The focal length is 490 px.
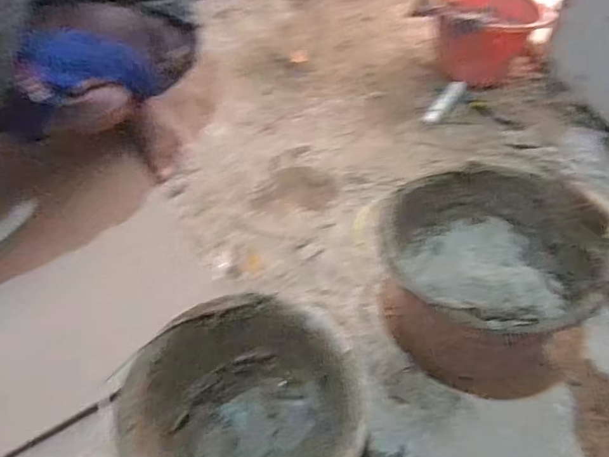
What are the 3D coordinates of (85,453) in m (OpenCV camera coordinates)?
(-0.281, 0.290, 0.639)

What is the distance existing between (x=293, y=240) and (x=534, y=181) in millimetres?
397

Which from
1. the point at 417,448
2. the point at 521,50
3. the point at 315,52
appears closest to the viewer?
the point at 417,448

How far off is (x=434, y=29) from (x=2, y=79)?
2.889 ft

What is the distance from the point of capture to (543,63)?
3.476ft

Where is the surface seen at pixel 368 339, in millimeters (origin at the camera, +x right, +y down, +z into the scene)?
(96, 165, 713)

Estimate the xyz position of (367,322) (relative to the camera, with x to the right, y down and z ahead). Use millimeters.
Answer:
(96, 142, 734)

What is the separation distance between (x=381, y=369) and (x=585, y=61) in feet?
2.589

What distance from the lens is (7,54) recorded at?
1.945ft

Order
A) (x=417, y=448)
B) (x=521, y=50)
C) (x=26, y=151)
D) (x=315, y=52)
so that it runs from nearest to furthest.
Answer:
1. (x=417, y=448)
2. (x=26, y=151)
3. (x=521, y=50)
4. (x=315, y=52)

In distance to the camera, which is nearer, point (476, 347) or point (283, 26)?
point (476, 347)

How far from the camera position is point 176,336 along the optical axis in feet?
1.899

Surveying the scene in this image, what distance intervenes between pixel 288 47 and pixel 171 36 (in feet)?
1.453

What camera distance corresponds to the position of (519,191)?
71.6 centimetres

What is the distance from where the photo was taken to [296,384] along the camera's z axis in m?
0.671

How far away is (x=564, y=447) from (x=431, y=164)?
1.759ft

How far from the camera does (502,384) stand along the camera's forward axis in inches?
26.01

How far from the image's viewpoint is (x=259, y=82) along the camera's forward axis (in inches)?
45.62

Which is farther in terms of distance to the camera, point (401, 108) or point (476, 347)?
point (401, 108)

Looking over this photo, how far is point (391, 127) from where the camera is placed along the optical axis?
3.405ft

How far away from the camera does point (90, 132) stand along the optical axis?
3.000ft

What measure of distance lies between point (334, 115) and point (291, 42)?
1.041ft

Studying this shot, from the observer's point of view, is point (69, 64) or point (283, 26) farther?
point (283, 26)
